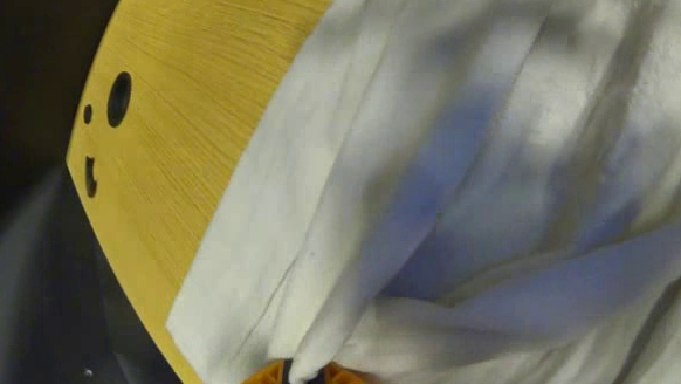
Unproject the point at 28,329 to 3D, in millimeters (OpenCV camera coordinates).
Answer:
(-413, 210, 339)

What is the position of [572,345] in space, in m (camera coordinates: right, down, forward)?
(0.074, 0.053, 0.091)

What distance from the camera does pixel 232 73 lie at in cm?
21.4

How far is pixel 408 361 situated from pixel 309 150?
10.2 centimetres

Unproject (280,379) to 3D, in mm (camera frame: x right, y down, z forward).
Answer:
(-19, 73, 112)

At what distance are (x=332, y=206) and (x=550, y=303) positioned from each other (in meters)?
0.081

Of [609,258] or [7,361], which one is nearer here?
[609,258]

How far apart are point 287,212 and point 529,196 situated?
9.9 centimetres

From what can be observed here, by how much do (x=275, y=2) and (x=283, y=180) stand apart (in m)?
0.130

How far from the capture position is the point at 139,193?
0.908ft

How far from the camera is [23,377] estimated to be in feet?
1.005

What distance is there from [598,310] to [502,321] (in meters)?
0.032

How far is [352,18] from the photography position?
15.2cm

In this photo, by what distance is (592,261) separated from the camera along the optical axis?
0.091 m

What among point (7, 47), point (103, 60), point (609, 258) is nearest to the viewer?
point (609, 258)

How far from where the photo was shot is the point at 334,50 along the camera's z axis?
0.157m

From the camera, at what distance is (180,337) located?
211 millimetres

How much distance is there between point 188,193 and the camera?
0.231 m

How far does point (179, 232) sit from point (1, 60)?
0.334m

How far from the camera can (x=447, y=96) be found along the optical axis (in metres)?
0.112

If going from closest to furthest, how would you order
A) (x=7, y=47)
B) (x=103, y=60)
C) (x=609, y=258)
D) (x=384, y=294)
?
(x=609, y=258) < (x=384, y=294) < (x=7, y=47) < (x=103, y=60)

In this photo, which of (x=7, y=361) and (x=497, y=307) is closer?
(x=497, y=307)

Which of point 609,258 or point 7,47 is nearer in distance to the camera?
point 609,258
